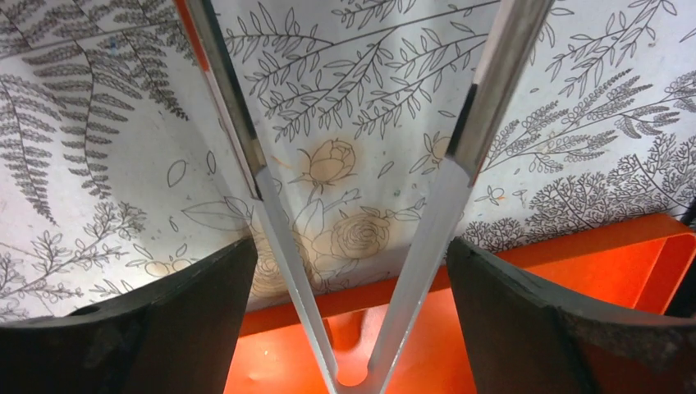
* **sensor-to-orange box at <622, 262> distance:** 19.5 cm
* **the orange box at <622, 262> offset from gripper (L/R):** 15.2 cm to the right
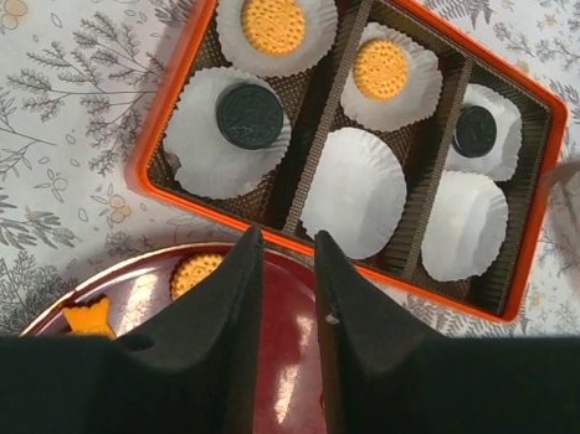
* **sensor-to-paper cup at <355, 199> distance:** 42.1 cm
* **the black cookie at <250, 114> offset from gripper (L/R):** 3.2 cm to the left
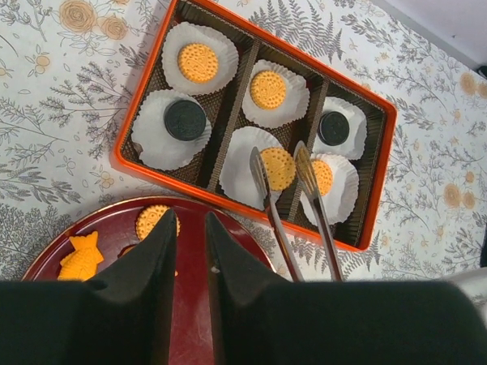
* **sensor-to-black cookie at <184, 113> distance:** 38.7 cm
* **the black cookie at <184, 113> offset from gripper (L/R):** 1.2 cm to the left
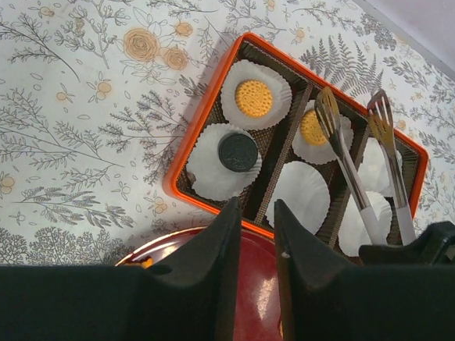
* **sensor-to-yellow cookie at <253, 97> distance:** 41.8 cm
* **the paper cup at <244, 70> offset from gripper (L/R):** 2.2 cm to the left
